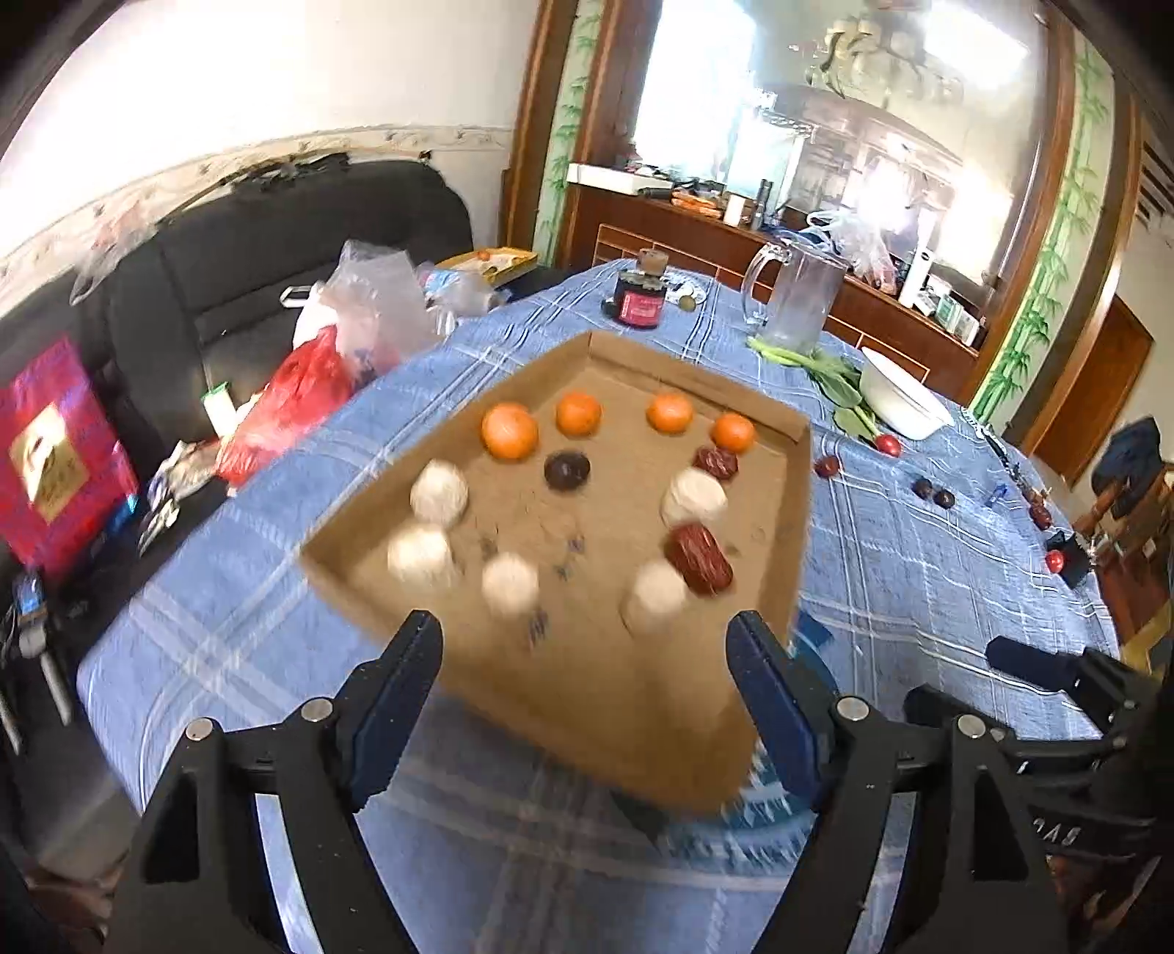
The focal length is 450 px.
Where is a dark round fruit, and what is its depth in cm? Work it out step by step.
Position in the image: (567, 470)
Endpoints: (544, 471), (590, 471)
Span in the image = 590 - 544 = 46 px
True span ≈ 2.7 cm
Depth = focal length * true span / span in the image = 450 * 2.7 / 46 = 26.4 cm
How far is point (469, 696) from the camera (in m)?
0.15
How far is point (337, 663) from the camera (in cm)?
16.9
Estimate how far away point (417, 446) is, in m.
0.23
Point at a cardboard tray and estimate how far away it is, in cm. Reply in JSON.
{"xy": [797, 514], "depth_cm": 26.4}
